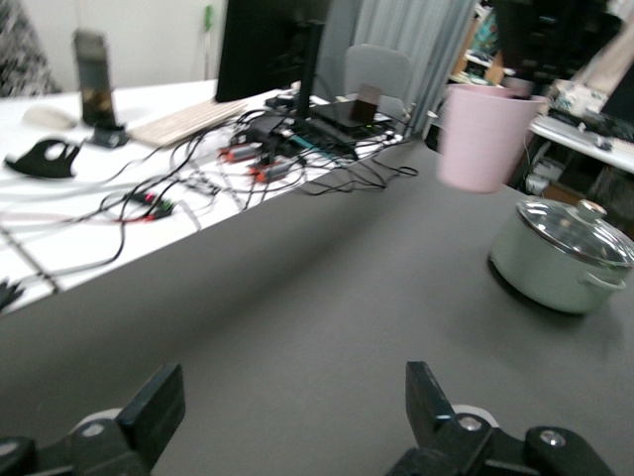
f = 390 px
which farther the green pot at x=561, y=253 or the cup at x=486, y=134:
the green pot
the cup at x=486, y=134 / the green pot at x=561, y=253 distance:
441 mm
the spot at pixel x=426, y=442 depth (from camera):
113 mm
